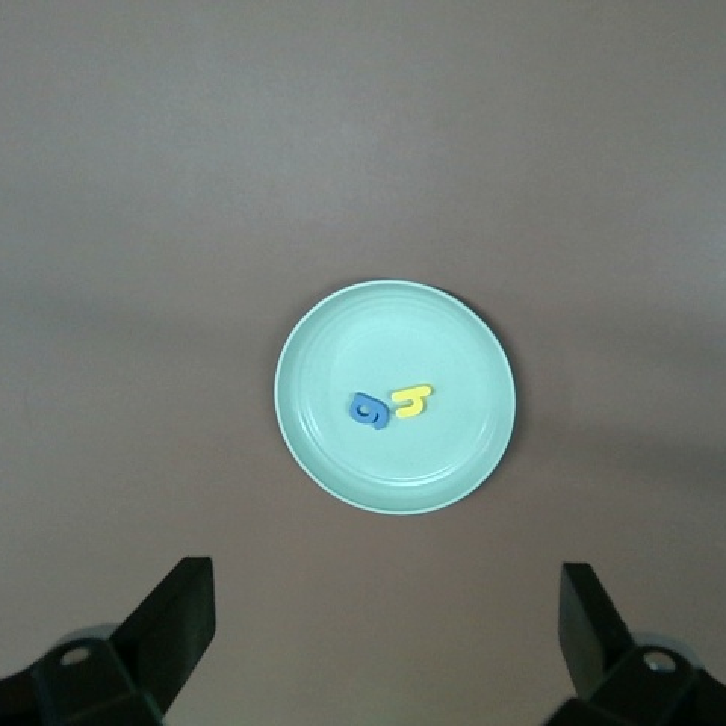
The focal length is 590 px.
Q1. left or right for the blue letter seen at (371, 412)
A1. Left, as far as I can tell.

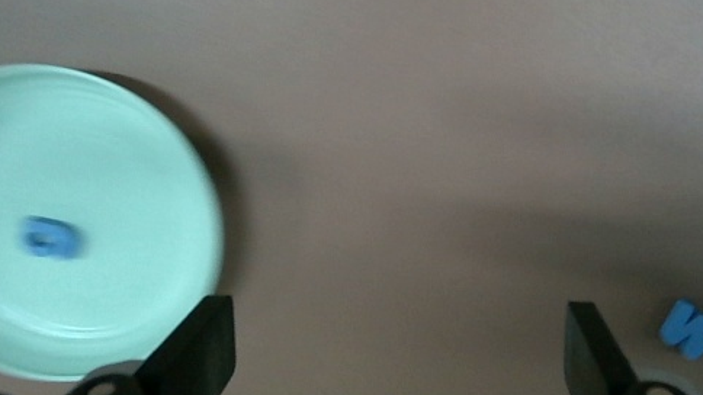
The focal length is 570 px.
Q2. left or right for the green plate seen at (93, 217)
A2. Left, as far as I can tell.

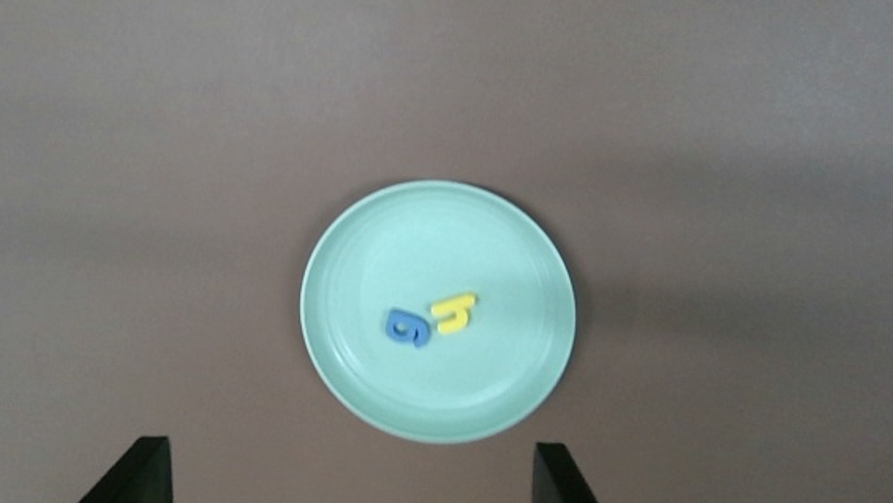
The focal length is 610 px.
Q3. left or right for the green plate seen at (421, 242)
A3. Right, as far as I can tell.

